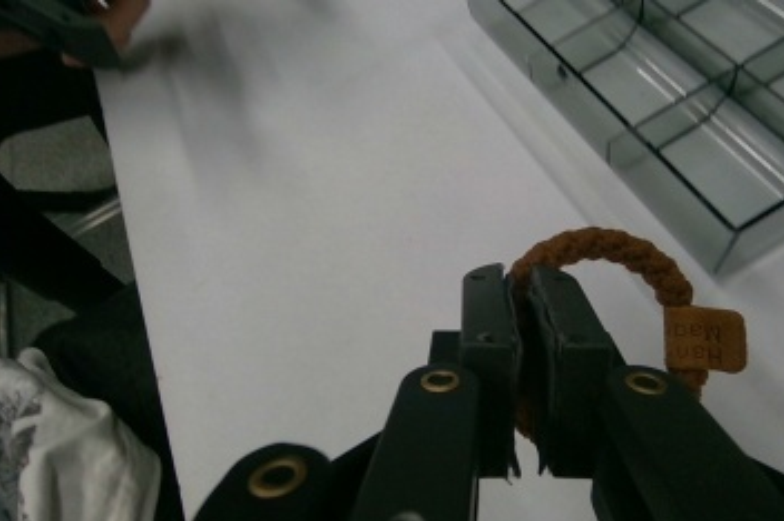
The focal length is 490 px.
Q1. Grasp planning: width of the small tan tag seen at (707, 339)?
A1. Around 1.3 cm across.

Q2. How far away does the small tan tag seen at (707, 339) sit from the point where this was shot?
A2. Maybe 8.6 cm.

